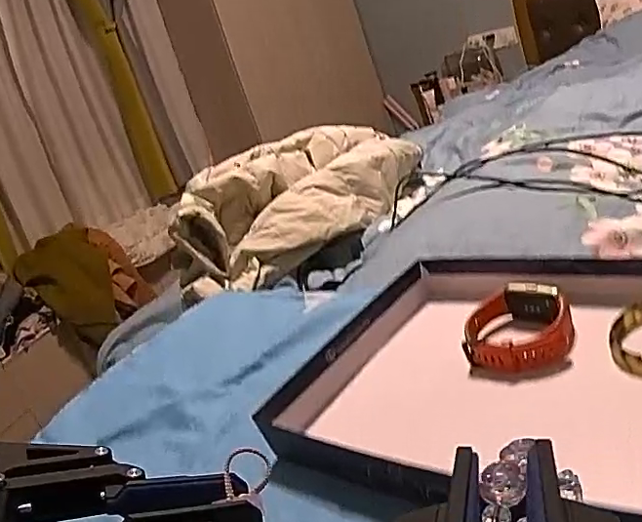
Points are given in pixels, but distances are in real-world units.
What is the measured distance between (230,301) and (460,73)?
2293mm

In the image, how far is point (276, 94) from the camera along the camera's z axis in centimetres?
273.7

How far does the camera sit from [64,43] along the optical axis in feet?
8.204

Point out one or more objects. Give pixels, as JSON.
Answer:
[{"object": "pale pink pendant", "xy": [247, 472]}, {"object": "clear crystal bead bracelet", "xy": [510, 482]}, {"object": "orange watch", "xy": [520, 331]}]

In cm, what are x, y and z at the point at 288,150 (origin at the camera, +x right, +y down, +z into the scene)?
(-7.1, -21.8, 119.2)

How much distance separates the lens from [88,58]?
8.476 feet

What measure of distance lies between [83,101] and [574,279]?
268.5 centimetres

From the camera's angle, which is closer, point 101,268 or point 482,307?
point 482,307

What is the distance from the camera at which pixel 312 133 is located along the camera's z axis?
3.970ft

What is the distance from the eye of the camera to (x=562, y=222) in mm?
619

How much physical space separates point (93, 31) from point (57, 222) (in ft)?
2.863

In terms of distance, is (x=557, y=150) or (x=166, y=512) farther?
(x=557, y=150)

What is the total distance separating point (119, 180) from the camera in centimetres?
271.9

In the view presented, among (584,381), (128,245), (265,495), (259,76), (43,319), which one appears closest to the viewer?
(584,381)

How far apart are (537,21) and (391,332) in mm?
2255

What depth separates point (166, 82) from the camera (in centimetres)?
281.3

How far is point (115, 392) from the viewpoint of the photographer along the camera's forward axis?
0.553 meters

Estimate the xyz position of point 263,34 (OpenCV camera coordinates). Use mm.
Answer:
(-316, -1050, 2684)
